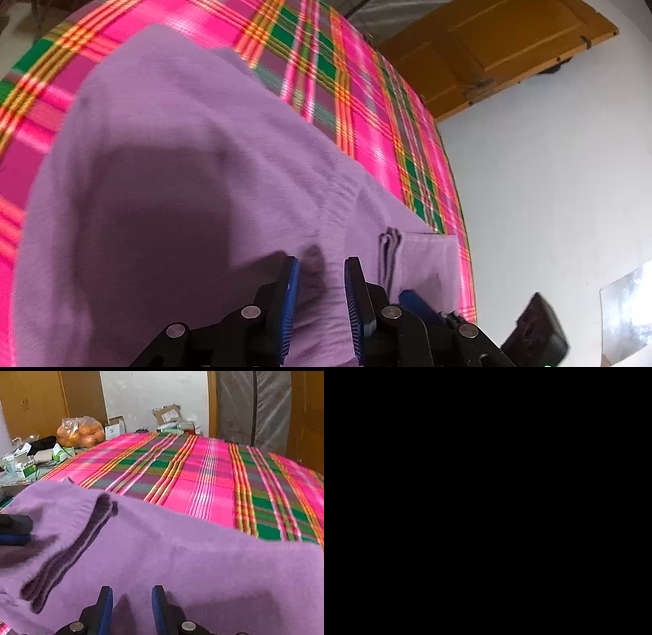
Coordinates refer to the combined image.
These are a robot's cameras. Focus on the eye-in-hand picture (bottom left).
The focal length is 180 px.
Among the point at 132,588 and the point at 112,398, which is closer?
the point at 132,588

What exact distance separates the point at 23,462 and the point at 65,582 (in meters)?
0.95

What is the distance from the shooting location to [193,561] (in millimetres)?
144

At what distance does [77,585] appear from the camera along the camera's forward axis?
13.6 centimetres

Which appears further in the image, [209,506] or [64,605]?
[209,506]

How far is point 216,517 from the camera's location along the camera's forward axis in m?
0.23

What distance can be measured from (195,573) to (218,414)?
5.421ft

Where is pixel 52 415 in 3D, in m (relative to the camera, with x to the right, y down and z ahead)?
(-0.773, -0.717, 1.098)

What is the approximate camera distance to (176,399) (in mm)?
1415

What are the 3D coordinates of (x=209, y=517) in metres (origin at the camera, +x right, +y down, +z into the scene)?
(0.061, 0.016, 0.230)

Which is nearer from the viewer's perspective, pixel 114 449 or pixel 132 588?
pixel 132 588

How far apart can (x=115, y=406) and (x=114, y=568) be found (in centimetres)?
177.3

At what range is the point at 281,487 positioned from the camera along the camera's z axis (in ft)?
1.06

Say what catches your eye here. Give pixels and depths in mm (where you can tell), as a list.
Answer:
- wardrobe (38,390)
- sweater (194,557): 148 mm

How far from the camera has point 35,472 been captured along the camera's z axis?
0.78 m

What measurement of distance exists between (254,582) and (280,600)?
27 millimetres

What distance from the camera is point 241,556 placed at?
0.14m

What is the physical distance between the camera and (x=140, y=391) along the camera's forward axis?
144.2 cm
